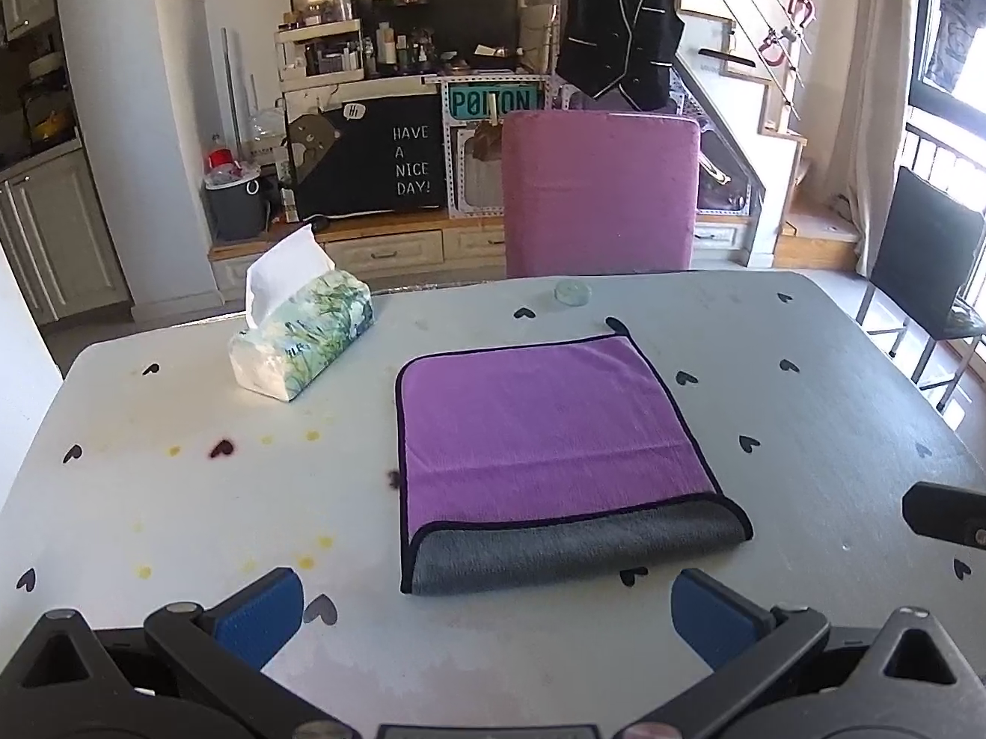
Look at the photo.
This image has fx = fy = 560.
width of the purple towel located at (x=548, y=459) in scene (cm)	29.4
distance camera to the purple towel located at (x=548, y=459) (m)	0.527
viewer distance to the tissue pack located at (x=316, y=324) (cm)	59.6
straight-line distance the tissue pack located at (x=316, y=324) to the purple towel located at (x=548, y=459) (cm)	29.8
